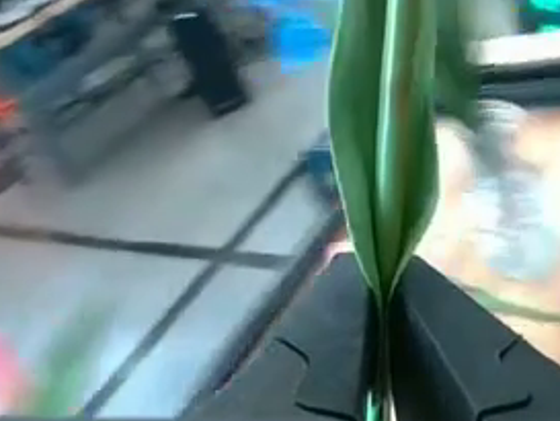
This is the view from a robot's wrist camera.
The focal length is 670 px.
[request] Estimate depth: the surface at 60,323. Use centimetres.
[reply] About 269.2 centimetres.
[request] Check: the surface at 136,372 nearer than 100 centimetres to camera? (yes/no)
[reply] No.
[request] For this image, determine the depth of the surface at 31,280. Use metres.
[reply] About 3.113 metres.
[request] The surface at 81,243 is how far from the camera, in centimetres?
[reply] About 323.2 centimetres.
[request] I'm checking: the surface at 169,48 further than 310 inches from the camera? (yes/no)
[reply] No.
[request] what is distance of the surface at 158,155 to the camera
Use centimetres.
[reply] About 375.8 centimetres.
